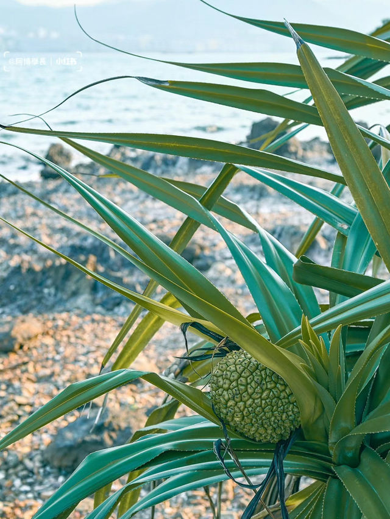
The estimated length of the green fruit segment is 0.16 meters.
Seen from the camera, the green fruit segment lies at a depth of 1.23 meters.
